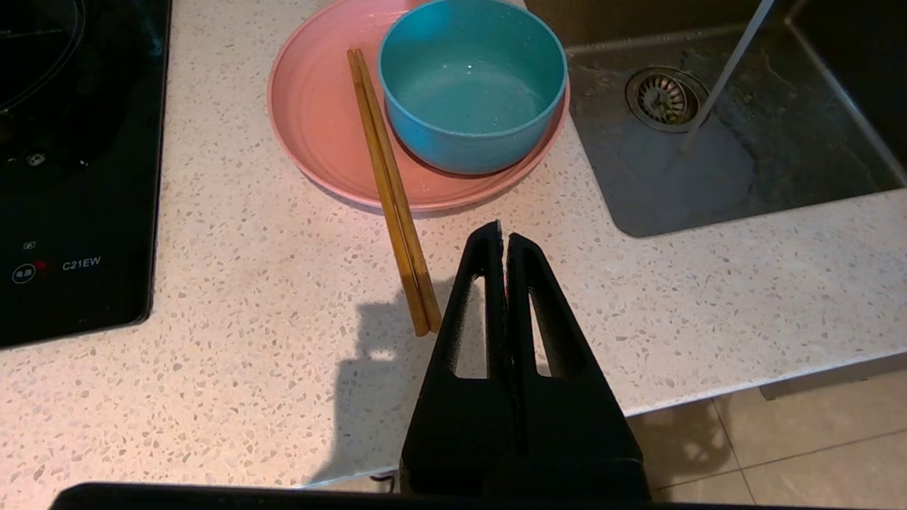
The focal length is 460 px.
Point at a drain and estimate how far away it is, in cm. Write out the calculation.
Position in the image: (666, 91)
Opposite edges: (630, 79), (696, 114)
Size in the image = √((696 - 630)² + (114 - 79)²) = 75 px
True size ≈ 9.6 cm
Depth = focal length · true size / size in the image = 460 · 9.6 / 75 = 58.9 cm
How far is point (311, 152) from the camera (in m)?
0.301
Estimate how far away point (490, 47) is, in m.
0.322
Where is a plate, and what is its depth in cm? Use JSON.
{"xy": [313, 110], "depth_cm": 31.5}
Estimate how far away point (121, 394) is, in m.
0.252
